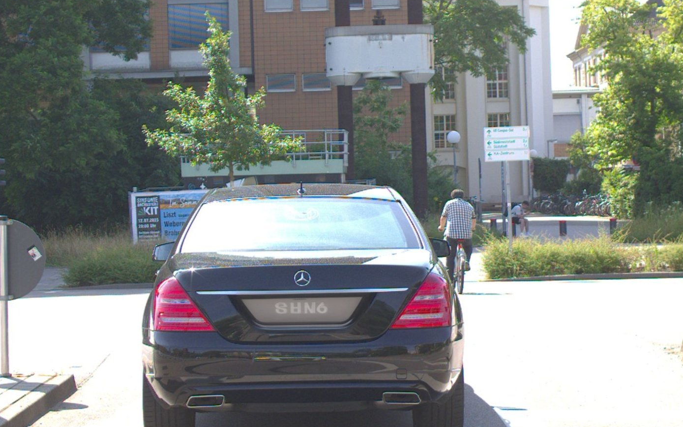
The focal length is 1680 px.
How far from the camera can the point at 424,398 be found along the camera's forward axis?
28.4 feet

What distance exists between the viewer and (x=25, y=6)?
5133cm

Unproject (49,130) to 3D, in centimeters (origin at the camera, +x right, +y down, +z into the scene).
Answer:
(-1008, -283, 5813)

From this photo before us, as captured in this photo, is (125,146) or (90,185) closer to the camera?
(125,146)

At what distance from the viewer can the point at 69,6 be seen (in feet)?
167

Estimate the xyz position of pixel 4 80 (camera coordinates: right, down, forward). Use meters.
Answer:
(-10.00, -3.91, 50.03)

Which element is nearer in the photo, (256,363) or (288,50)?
(256,363)

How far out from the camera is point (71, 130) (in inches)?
1989

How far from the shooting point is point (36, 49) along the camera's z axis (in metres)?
52.4

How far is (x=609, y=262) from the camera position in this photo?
120 ft

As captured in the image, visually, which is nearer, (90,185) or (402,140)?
(90,185)

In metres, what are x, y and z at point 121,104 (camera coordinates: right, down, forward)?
(-6.71, -3.30, 51.46)

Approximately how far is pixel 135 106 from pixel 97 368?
45.8 meters

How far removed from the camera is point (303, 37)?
76.7 m

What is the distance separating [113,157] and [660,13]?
85.2ft

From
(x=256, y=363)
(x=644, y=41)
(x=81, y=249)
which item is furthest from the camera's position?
(x=644, y=41)

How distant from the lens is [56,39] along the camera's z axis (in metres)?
50.5

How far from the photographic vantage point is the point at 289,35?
76632mm

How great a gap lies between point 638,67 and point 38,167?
32390 mm

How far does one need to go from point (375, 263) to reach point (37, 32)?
1707 inches

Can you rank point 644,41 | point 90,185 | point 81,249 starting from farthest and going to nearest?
1. point 644,41
2. point 90,185
3. point 81,249

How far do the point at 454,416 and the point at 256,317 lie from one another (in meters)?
1.40

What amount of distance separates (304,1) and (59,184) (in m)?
23.5
